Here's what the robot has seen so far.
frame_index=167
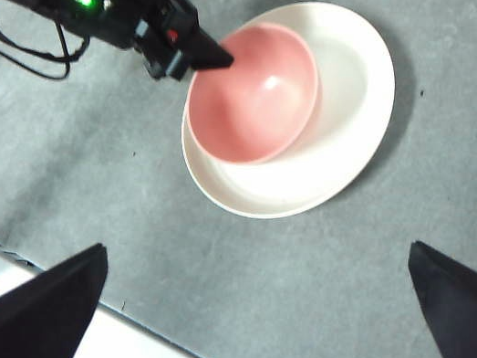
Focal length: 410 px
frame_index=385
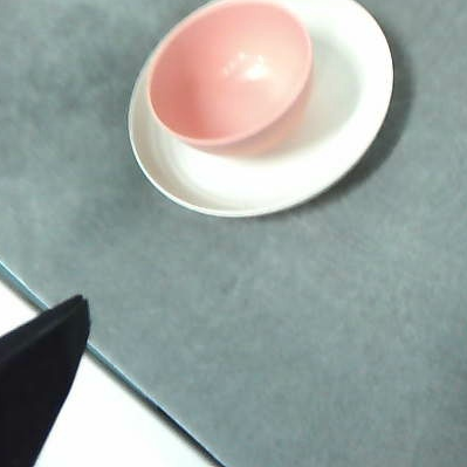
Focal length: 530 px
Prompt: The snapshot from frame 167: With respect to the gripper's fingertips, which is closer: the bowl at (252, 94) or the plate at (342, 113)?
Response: the plate

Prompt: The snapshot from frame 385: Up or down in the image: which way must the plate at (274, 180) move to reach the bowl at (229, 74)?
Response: up

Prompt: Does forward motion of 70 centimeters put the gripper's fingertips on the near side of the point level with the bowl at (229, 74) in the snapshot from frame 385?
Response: no

